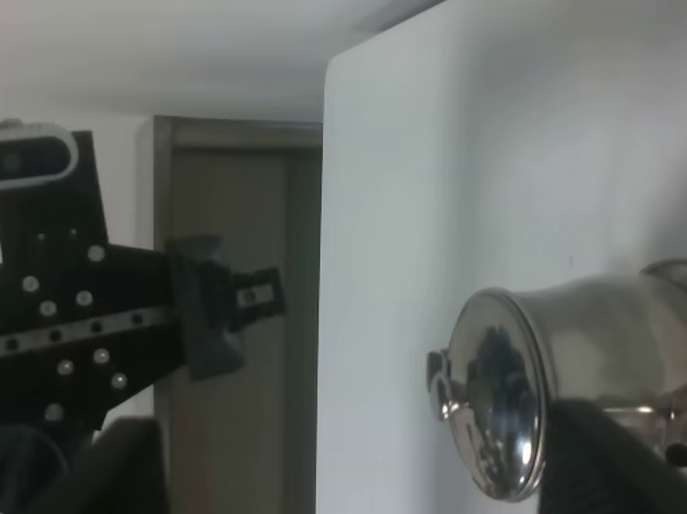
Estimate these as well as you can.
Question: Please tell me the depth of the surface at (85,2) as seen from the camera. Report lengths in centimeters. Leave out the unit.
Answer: 58

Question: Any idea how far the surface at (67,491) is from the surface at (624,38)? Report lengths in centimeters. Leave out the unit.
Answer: 39

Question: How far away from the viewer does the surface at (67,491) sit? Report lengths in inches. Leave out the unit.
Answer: 4

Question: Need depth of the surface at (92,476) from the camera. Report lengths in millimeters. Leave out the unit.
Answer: 96

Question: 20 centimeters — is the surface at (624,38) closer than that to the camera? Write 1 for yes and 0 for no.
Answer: 0

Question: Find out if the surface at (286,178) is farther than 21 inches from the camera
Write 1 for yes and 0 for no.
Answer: 1

